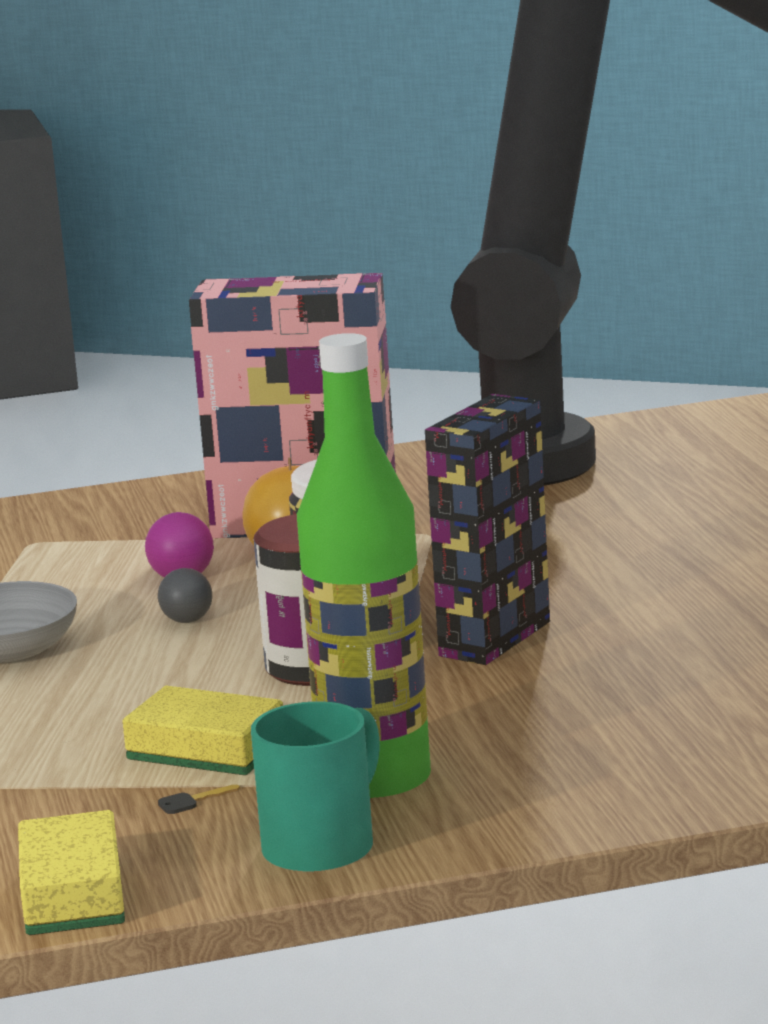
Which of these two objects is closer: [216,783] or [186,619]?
[216,783]

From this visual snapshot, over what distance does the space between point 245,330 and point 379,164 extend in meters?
2.953

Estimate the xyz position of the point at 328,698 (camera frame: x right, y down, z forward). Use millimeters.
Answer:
(-36, 121, 1674)

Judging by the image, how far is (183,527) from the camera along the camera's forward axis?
206.7 centimetres

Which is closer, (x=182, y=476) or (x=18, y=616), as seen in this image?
(x=18, y=616)

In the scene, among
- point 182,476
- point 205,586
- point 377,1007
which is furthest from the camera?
point 377,1007

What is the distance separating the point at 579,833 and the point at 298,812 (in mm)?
181

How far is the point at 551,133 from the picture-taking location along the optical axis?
2.175 meters

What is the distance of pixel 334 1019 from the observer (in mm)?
2779

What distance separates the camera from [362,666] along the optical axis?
1.656 meters

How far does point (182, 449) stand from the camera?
15.562ft

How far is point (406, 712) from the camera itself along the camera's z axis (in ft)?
5.501

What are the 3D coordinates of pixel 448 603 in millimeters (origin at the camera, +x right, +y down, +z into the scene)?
(47, 67, 1889)

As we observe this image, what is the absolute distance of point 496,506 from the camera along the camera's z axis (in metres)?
1.869

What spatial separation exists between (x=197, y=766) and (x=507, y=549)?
0.299 meters

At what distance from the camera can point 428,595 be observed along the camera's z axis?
203.0 cm

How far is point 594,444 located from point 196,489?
0.360 meters
